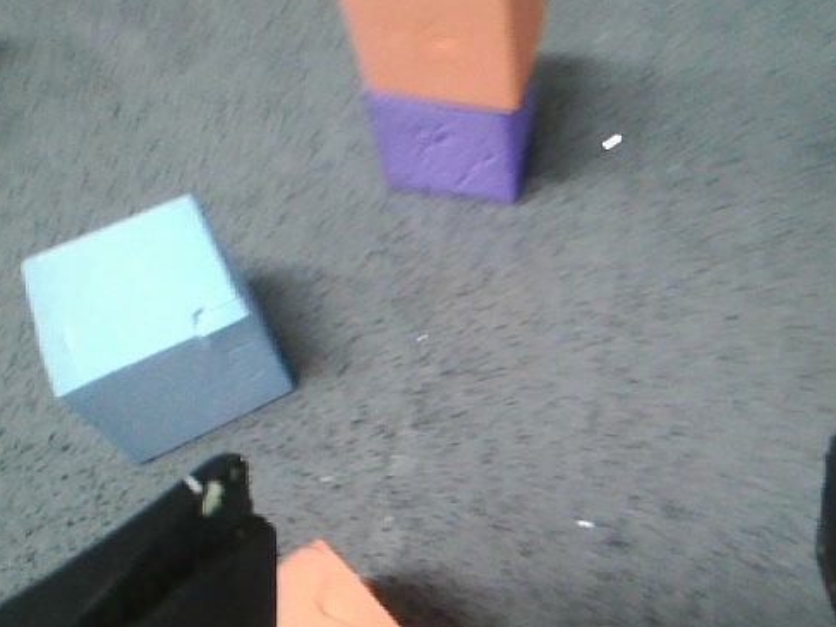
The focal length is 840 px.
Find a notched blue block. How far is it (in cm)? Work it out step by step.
Position in the image: (141, 322)
Edges: (99, 231), (197, 435)
Span in pixels = sqrt((197 - 99)^2 + (435 - 231)^2) = 226 px
True span ≈ 8.1 cm
Depth = focal length * true span / span in pixels = 840 * 8.1 / 226 = 30.1 cm
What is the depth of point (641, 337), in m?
0.34
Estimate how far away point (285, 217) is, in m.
0.38
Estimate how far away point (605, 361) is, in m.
0.33
